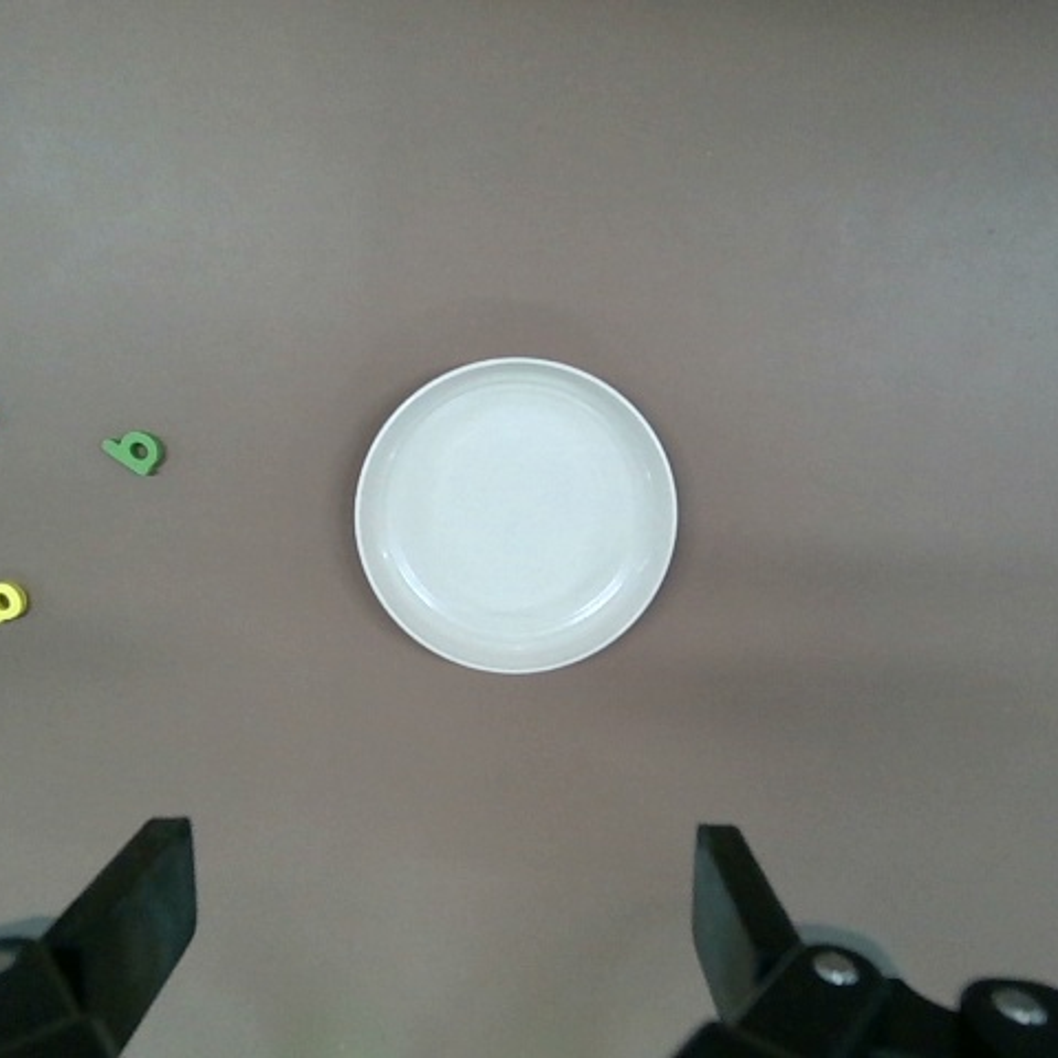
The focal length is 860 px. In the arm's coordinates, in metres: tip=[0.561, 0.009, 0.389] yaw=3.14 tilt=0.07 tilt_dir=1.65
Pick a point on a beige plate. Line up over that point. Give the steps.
Beige plate: pixel (516, 516)
Where the gripper would land: (481, 514)
Offset right in the image ≈ 0.023 m
Offset up in the image ≈ -0.002 m
Image right, in the arm's axes = (cos(yaw), sin(yaw)) = (cos(3.14), sin(3.14)) = (-1.000, 0.002)
Image up, in the arm's axes = (-sin(yaw), cos(yaw)) = (-0.002, -1.000)
Move = offset right × image right + offset up × image up = 0.023 × (-1.000, 0.002) + (-0.002) × (-0.002, -1.000) = (-0.023, 0.002) m
New position = tip + move = (0.561, 0.009) + (-0.023, 0.002) = (0.538, 0.011) m
Length of the move = √((-0.023)² + 0.002²) = 0.023 m
Lined up to begin with (within 0.02 m)? 0.023 ≥ 0.02, so no
